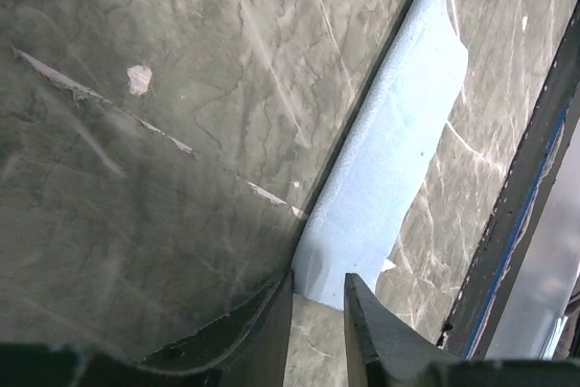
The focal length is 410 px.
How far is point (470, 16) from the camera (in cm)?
20.0
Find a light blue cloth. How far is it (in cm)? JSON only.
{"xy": [372, 185], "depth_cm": 17.4}
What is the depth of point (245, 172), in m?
0.13
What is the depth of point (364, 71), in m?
0.15
